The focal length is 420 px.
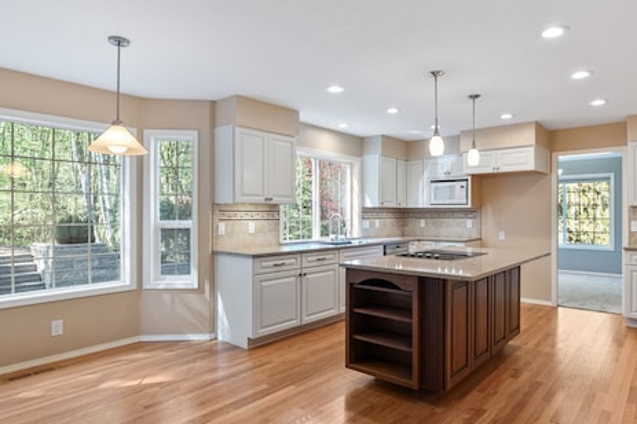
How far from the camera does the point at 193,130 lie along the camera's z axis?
14.4ft

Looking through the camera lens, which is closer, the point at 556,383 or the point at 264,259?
the point at 556,383

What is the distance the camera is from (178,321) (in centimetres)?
435

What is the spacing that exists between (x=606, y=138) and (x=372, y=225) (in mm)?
3288

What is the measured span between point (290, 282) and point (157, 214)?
1.50 m

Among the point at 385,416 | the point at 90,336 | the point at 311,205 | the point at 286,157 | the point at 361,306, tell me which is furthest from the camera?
the point at 311,205

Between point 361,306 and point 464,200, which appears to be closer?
point 361,306

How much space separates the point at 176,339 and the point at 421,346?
259cm

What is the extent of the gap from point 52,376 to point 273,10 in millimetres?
3229

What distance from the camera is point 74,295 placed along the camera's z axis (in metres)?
3.90

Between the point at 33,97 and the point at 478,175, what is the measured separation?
5265mm

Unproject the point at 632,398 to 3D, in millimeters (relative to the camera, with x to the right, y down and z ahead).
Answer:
(2167, 1286, 2790)

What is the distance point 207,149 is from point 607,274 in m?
7.87

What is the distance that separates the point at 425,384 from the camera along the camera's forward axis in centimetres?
290

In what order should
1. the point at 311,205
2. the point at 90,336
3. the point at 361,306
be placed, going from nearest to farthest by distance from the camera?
the point at 361,306, the point at 90,336, the point at 311,205

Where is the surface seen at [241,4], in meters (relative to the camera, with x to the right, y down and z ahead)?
(-0.43, -1.17, 2.40)

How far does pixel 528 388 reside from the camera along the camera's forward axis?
2988mm

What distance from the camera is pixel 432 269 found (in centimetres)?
283

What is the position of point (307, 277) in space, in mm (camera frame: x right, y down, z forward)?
(-107, 689, 4477)

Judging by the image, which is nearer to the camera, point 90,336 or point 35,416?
point 35,416

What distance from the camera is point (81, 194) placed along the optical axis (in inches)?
160

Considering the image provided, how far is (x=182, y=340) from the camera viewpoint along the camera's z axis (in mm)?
4316

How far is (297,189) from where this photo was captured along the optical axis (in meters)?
5.52
